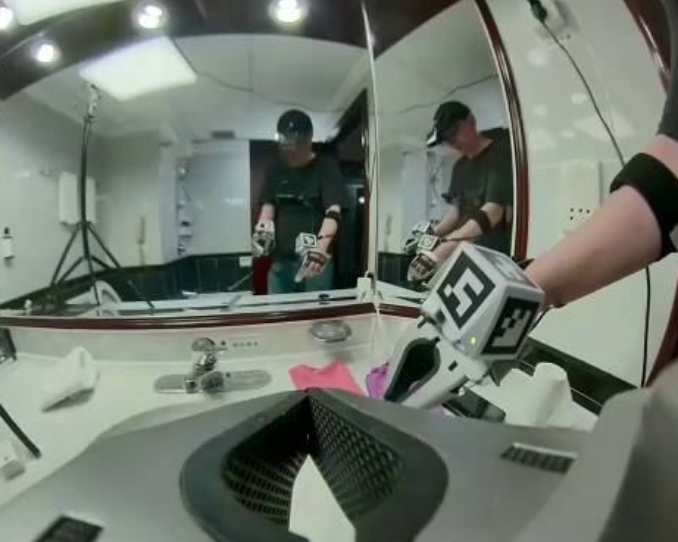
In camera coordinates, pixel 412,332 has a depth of 26.4 centimetres.
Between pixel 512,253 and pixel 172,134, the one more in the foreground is pixel 512,253.
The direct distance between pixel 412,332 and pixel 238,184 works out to 249.7 centimetres.
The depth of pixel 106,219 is 123.9 centimetres.
